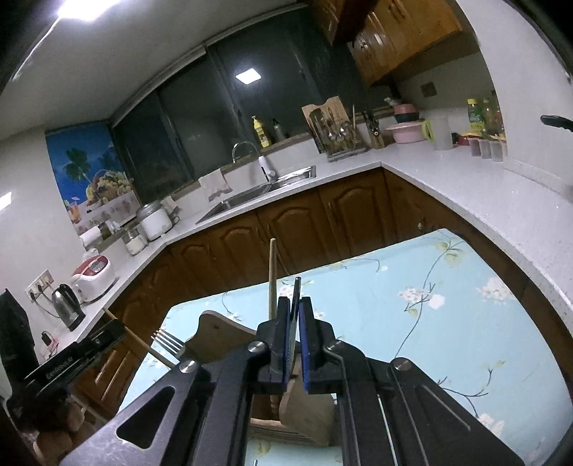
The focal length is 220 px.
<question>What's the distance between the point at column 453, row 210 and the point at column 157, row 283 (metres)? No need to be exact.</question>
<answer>1.50 m</answer>
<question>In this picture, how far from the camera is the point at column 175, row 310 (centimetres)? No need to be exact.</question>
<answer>58 cm</answer>
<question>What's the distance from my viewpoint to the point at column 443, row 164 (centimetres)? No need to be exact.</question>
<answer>64 cm</answer>
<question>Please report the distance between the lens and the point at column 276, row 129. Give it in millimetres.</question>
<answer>1510 mm</answer>
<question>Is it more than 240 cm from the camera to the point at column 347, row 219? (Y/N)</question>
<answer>N</answer>
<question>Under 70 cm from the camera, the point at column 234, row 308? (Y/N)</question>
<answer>Y</answer>
